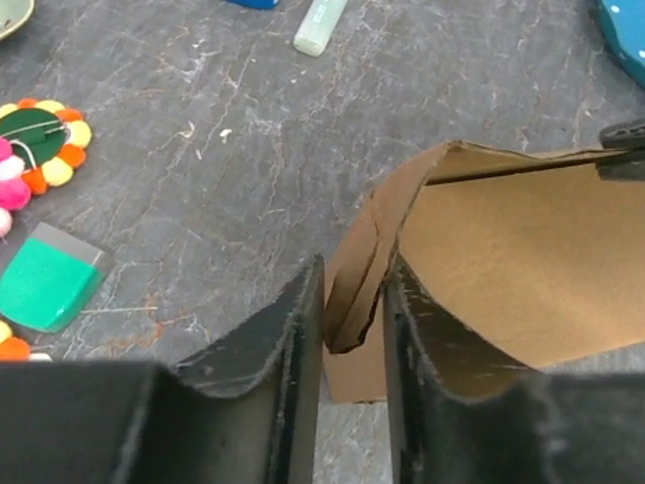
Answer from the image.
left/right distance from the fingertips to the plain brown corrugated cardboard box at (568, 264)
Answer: 66 mm right
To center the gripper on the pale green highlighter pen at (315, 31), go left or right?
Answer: Left
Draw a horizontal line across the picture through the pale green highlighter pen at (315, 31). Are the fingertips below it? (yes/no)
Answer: Yes
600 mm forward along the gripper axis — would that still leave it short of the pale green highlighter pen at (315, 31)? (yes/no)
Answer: No
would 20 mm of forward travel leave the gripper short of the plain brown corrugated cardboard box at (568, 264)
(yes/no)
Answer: No
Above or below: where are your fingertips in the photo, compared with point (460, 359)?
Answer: Above
